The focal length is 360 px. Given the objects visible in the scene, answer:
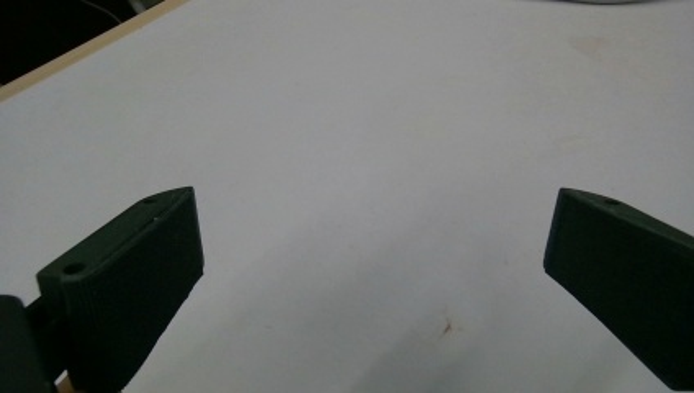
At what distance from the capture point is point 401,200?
0.184 m

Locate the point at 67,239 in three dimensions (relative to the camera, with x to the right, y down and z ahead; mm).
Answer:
(-166, 26, 210)

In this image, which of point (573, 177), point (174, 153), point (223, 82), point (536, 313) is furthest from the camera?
point (223, 82)

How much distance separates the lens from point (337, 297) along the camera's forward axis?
0.526ft

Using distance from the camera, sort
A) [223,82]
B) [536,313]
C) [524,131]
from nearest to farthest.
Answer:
[536,313] < [524,131] < [223,82]

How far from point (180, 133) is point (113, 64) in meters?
0.146

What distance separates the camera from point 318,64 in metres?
0.264

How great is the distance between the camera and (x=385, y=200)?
0.608 ft

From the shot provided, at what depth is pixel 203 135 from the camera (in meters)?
0.242

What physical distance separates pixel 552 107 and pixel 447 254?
112mm

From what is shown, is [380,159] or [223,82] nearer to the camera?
[380,159]

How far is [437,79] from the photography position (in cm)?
23.1

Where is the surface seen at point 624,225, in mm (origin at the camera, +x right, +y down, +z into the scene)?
(58, 6, 73)

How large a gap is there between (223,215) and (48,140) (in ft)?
0.611

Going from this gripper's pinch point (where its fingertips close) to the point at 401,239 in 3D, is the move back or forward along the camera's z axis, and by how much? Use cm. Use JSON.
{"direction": "forward", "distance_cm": 5.9}

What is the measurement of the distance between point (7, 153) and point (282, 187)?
0.779 ft

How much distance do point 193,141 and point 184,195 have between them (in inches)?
6.89

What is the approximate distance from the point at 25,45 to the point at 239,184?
0.841 m

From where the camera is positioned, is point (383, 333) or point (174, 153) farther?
point (174, 153)

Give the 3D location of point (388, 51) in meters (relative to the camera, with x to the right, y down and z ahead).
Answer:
(0.030, -0.105, 0.257)

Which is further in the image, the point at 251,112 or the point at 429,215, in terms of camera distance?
the point at 251,112

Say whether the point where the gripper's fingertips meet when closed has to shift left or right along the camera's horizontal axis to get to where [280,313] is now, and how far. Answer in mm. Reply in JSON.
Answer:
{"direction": "left", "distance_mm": 40}

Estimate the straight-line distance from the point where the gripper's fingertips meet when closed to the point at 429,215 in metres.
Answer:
0.072

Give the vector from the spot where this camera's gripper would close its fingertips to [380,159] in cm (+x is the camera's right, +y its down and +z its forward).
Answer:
(0.9, -2.3, 9.0)

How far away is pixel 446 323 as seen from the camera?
146 mm

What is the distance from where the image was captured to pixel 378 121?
219mm

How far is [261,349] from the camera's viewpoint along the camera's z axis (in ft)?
0.502
